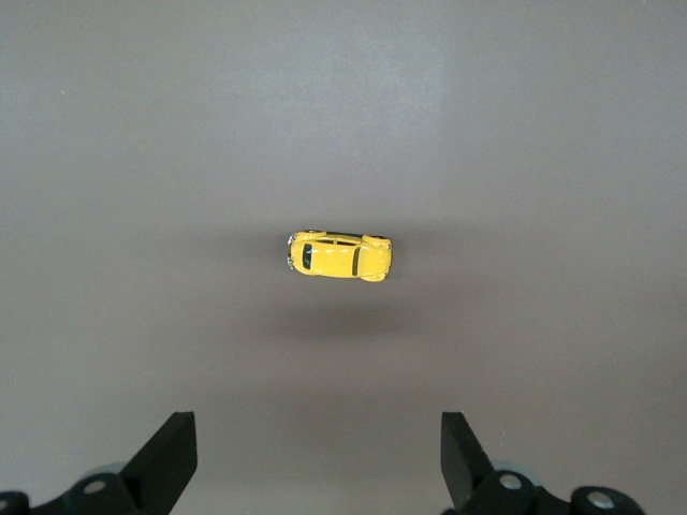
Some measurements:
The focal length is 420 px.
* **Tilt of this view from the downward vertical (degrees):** 13°
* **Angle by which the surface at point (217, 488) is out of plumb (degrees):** 90°
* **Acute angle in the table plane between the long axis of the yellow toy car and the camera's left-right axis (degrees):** 6°
